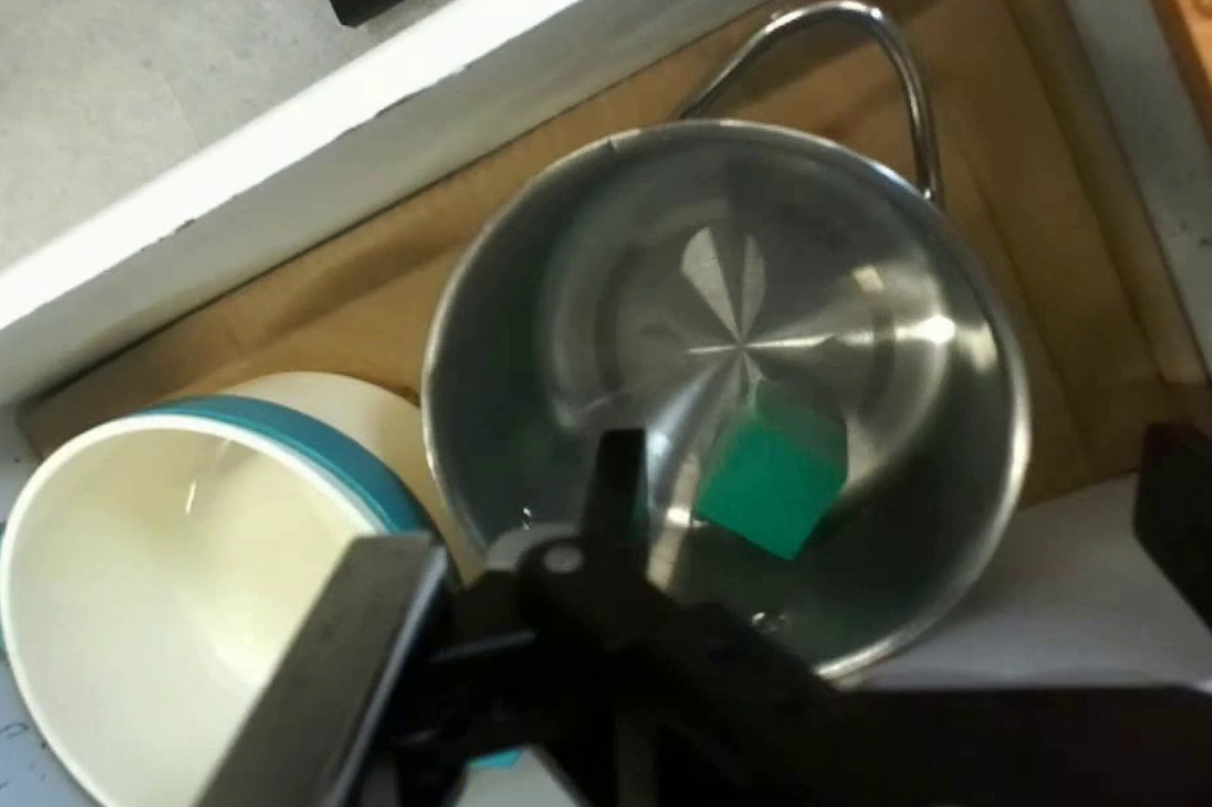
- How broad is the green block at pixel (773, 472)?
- 31 millimetres.
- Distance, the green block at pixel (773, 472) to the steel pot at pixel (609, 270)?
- 66 millimetres.
